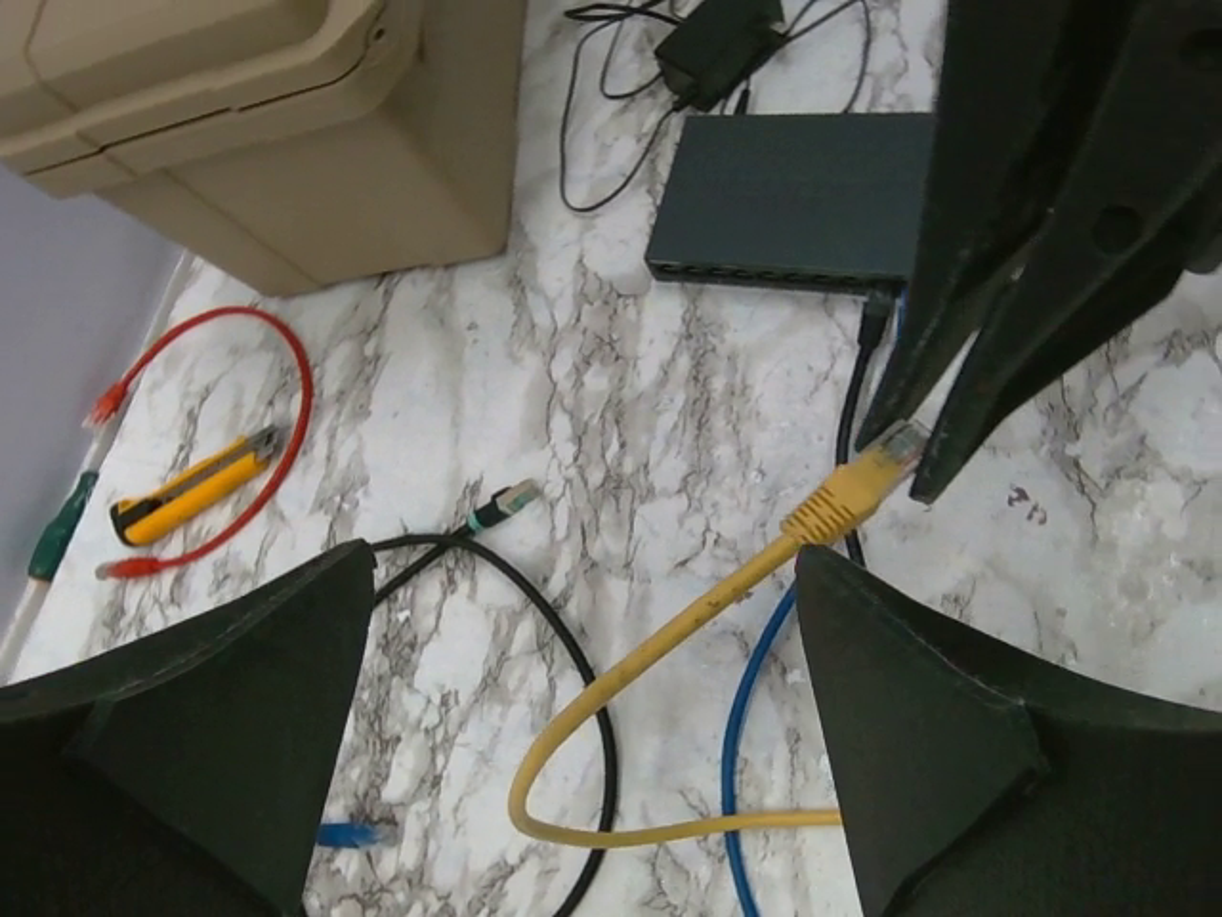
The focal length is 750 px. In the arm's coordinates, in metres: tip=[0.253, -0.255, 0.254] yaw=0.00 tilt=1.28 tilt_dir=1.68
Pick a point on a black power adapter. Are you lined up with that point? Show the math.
Black power adapter: pixel (728, 39)
Going straight down, the gripper lands at: (777, 683)
Error right in the picture: about 0.008 m, ignoring height (the point only appears left of the landing spot because of the viewpoint)
Error up in the picture: about 0.368 m
Picture right, in the arm's axes = (cos(yaw), sin(yaw)) = (cos(0.00), sin(0.00)) = (1.000, 0.000)
Picture up, in the arm's axes = (-sin(yaw), cos(yaw)) = (0.000, 1.000)
Move = error right * picture right + error up * picture up = 0.008 * (1.000, 0.000) + 0.368 * (0.000, 1.000) = (0.008, 0.368) m
Target = tip + move = (0.253, -0.255) + (0.008, 0.368) = (0.261, 0.113) m
Distance to move = sqrt(0.008^2 + 0.368^2) = 0.368 m
Lined up (within 0.02 m)? 0.368 >= 0.02, so no
